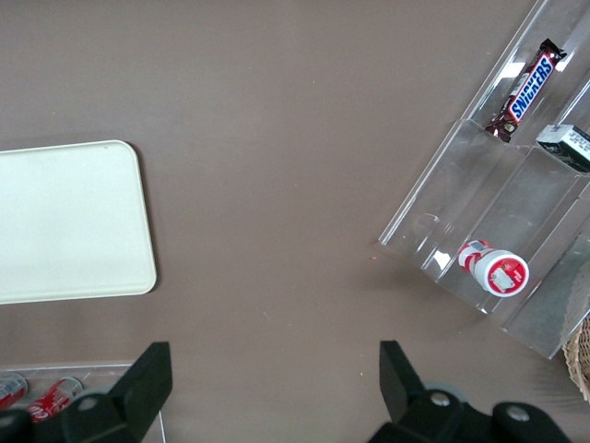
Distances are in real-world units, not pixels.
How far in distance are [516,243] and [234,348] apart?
1.629 feet

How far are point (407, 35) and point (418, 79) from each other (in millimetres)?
65

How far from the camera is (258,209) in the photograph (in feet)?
1.963

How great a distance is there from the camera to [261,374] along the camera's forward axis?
0.649 m

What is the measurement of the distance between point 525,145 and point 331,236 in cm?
30.1

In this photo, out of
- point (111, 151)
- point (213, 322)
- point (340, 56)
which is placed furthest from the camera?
point (213, 322)

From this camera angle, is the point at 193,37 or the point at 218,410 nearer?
the point at 193,37

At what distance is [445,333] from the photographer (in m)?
0.616

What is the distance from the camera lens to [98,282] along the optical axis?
633mm

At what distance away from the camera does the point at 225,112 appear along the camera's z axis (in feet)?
1.881

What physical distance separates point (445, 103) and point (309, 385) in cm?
51.8

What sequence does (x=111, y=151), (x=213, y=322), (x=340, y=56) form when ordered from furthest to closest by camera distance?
(x=213, y=322) > (x=111, y=151) > (x=340, y=56)

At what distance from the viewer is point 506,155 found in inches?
21.85

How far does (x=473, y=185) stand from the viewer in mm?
568

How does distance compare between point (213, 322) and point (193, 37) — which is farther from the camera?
point (213, 322)

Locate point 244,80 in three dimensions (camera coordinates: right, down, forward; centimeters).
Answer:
(-8.6, -21.2, 56.4)

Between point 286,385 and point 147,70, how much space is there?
572mm

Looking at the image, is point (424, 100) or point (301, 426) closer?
point (424, 100)

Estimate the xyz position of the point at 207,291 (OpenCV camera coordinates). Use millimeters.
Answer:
(-159, 124, 628)

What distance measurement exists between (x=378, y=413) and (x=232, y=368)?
10.72 inches

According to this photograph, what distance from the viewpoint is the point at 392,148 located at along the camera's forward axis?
570 millimetres

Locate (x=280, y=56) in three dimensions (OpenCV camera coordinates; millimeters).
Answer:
(-30, -245, 555)

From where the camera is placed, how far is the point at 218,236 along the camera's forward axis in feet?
1.997
